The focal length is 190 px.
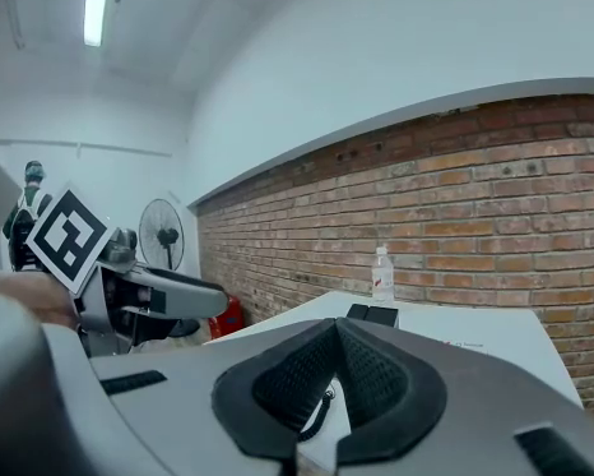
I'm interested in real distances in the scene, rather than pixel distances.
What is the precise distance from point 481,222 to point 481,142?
0.27 m

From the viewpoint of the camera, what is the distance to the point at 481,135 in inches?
15.81

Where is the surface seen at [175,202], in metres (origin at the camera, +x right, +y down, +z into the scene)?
(-1.706, -0.467, 2.530)

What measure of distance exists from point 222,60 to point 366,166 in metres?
2.43

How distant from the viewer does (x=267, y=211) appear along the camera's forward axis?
129.5 cm

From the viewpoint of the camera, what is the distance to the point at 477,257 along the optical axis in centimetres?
45.4

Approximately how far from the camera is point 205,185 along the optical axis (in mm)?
1839

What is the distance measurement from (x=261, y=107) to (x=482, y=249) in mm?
1340

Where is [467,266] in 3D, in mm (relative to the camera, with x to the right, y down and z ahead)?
(549, 103, 480)

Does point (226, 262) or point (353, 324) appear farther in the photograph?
point (226, 262)

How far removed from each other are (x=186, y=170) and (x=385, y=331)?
10.092 ft

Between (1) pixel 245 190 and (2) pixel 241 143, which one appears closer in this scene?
(2) pixel 241 143

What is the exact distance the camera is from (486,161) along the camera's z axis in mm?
404

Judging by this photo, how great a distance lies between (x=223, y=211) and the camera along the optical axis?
1865 millimetres

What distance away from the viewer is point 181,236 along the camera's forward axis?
2361 mm

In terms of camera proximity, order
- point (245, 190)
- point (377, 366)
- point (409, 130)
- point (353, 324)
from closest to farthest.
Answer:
point (377, 366), point (353, 324), point (409, 130), point (245, 190)

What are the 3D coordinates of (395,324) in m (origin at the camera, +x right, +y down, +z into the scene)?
(0.217, 0.203, 0.384)

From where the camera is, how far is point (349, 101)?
2.026ft

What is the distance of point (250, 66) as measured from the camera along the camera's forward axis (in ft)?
4.02

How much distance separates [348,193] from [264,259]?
77.9 centimetres

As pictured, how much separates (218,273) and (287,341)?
7.171 feet

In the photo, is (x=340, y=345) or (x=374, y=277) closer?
(x=340, y=345)

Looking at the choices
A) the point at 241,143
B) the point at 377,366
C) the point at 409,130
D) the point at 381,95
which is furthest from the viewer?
the point at 241,143
